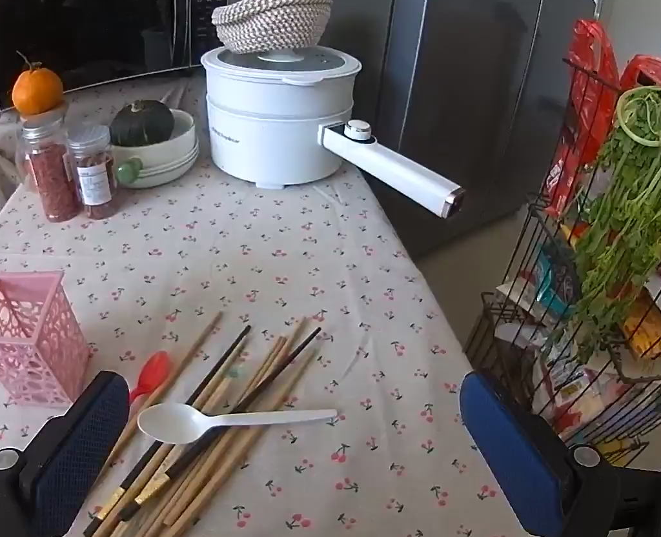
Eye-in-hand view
Range to the surface at 361,354?
About 37.5 centimetres.
what depth is the surface at 392,339 at
39.1 centimetres or so.
Tell me how far into the scene the surface at 228,337 sits, measured from the camera.
About 37.0 centimetres from the camera.
